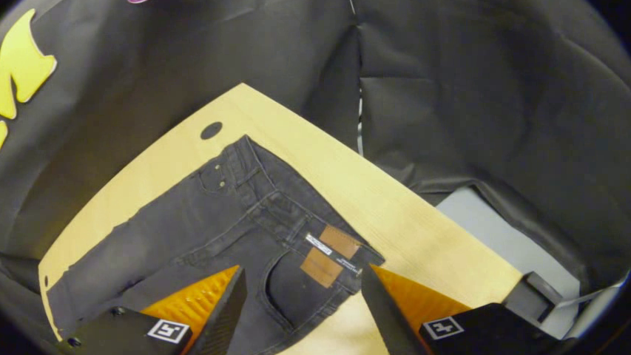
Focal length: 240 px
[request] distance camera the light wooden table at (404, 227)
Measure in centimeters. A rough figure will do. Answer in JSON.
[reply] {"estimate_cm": 24}
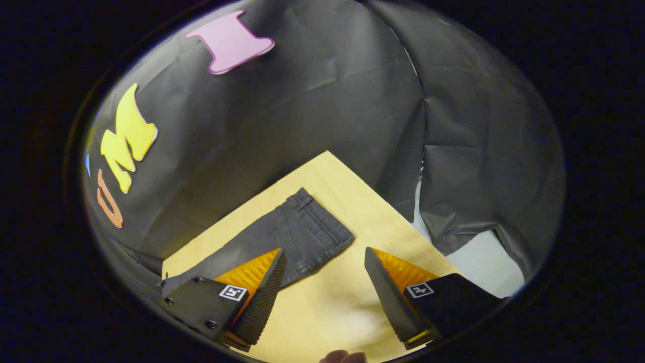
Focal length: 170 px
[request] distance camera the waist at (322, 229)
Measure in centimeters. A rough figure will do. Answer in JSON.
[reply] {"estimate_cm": 21}
